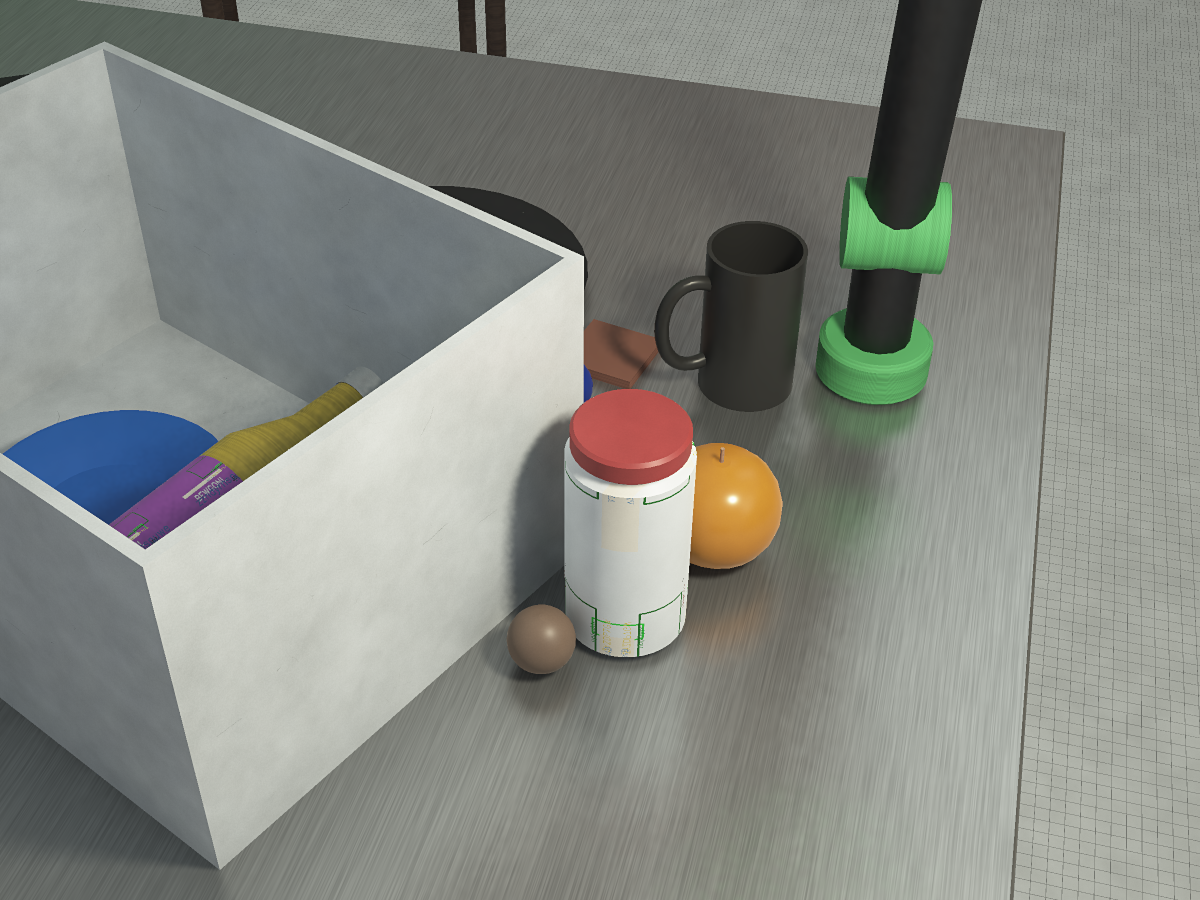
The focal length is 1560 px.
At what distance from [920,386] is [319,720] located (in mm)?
501

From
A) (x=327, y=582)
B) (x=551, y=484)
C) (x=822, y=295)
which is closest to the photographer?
(x=327, y=582)

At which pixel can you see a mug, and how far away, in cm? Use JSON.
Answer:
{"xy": [743, 315], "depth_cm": 103.5}

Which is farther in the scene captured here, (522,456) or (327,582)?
(522,456)

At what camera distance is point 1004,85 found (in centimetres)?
279.6

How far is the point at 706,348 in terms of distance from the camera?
42.34 inches

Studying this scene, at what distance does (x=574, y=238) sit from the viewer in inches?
48.17

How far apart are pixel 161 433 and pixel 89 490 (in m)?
0.060

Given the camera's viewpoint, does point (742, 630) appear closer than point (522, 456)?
No

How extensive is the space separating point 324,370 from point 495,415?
254mm

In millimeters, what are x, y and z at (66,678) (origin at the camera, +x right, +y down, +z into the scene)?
(-272, 116, 796)

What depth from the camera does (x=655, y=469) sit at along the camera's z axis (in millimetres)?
818

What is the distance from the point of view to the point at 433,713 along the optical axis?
881 millimetres

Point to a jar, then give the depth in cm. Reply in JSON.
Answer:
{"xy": [628, 521], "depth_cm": 83.6}

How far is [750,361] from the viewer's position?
3.472ft

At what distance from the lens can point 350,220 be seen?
0.941 m

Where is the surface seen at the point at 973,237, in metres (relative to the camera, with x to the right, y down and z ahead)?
(0.301, -0.171, 1.258)

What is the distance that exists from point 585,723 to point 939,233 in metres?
0.394

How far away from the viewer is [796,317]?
105.3cm
